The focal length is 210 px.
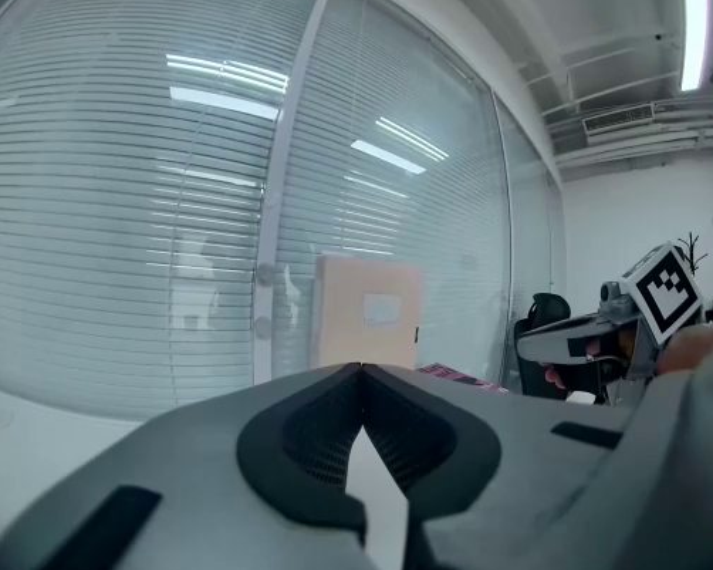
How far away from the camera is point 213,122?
11.79 inches

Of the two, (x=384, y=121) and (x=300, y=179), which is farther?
(x=384, y=121)

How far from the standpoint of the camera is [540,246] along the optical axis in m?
1.264

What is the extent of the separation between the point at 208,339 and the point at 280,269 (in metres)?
0.185

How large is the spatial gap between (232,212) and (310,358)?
329 millimetres

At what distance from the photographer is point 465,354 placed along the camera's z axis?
2.498 feet

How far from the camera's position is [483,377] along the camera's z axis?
2.870 ft

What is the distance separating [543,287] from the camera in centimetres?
133.3

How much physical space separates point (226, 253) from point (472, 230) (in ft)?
2.620

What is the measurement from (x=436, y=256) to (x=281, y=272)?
0.465 meters

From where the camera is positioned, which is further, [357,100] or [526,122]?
[526,122]

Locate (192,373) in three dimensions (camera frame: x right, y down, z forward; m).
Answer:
(-0.293, 0.165, 0.325)

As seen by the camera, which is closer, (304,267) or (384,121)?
(304,267)

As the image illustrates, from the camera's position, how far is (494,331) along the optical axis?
2.926ft

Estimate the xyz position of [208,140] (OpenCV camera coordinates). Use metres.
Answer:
(-0.282, -0.263, 0.301)

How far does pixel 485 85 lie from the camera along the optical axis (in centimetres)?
84.6

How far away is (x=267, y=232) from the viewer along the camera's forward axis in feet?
1.180
